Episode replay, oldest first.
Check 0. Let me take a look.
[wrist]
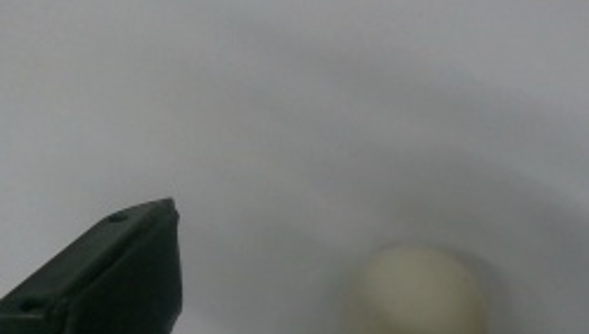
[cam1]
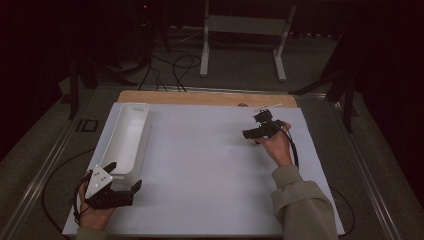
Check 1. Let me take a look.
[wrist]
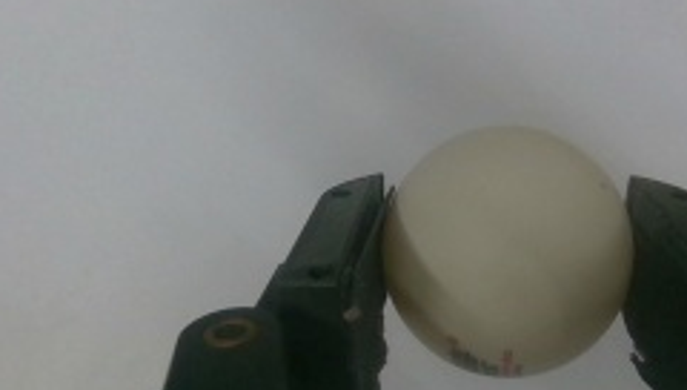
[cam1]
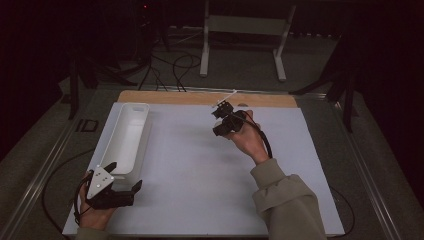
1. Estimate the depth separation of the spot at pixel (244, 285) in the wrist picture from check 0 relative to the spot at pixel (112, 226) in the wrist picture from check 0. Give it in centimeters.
The spot at pixel (244, 285) in the wrist picture from check 0 is 8.3 cm farther back.
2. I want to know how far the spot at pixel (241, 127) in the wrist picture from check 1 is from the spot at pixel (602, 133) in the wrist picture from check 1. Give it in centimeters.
They're about 13.6 cm apart.
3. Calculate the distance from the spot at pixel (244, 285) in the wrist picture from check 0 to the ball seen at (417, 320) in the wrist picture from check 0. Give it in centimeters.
I get 6.4 cm.
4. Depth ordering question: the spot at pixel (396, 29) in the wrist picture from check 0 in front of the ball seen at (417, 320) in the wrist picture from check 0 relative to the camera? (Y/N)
N
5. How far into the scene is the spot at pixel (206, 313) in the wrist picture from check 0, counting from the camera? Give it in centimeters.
16.2 cm or so.
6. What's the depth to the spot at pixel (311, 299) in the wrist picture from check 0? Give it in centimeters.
About 16.0 cm from the camera.
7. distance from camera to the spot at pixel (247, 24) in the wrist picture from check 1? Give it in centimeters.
24.5 cm from the camera.
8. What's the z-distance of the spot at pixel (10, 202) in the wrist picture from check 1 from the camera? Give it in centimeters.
The camera is 23.4 cm from the spot at pixel (10, 202) in the wrist picture from check 1.
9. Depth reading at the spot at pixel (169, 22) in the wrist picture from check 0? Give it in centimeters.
Its depth is about 20.5 cm.
